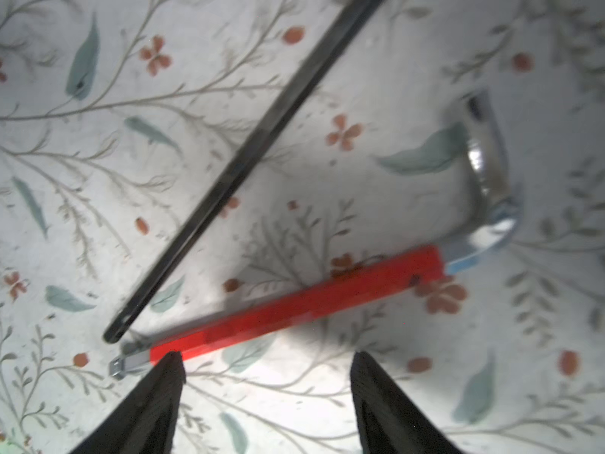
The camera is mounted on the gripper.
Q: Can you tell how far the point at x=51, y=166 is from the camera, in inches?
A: Its depth is about 4 in.
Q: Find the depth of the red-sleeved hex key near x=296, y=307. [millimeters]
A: Somewhere near 108 mm.
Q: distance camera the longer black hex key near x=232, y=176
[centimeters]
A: Close to 10 cm.
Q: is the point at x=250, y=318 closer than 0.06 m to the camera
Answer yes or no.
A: No
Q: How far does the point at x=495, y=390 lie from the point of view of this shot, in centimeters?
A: 11 cm, roughly.
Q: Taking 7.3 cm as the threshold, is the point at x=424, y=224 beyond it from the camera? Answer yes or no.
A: Yes
